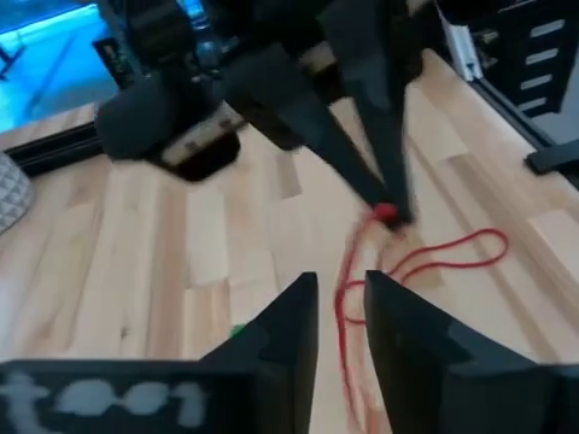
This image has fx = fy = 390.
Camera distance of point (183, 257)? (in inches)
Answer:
approximately 15.9 inches
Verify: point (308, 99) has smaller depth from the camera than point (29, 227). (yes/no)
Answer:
yes
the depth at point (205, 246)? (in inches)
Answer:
approximately 16.0 inches
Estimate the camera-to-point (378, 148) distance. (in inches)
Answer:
approximately 5.2 inches
